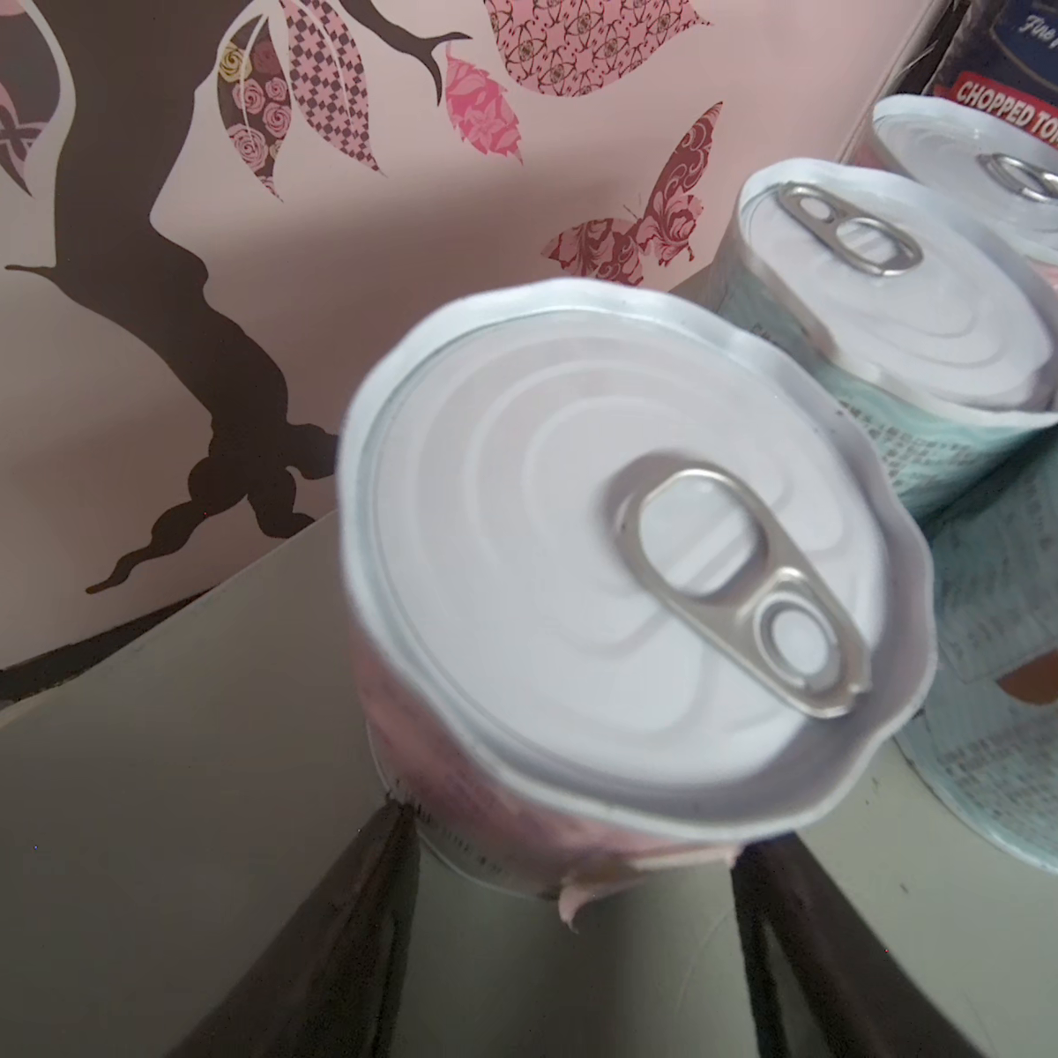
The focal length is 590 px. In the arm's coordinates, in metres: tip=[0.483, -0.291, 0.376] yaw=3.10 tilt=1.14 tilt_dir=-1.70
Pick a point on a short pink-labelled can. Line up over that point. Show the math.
Short pink-labelled can: at (619, 567)
Where the gripper would land: (551, 861)
Gap right in the picture ~ -0.001 m
Gap up in the picture ~ 0.023 m
Picture right, in the arm's axes = (cos(yaw), sin(yaw)) = (cos(3.10), sin(3.10)) = (-0.999, 0.042)
Picture up, in the arm's axes = (-sin(yaw), cos(yaw)) = (-0.042, -0.999)
Move = gap right * picture right + gap up * picture up = -0.001 * (-0.999, 0.042) + 0.023 * (-0.042, -0.999) = (0.000, -0.023) m
Goal = tip + move = (0.483, -0.291) + (0.000, -0.023) = (0.483, -0.314) m
Distance to move = sqrt(0.000**2 + (-0.023)**2) = 0.023 m
Already lined up (within 0.02 m)? 0.023 >= 0.02, so no
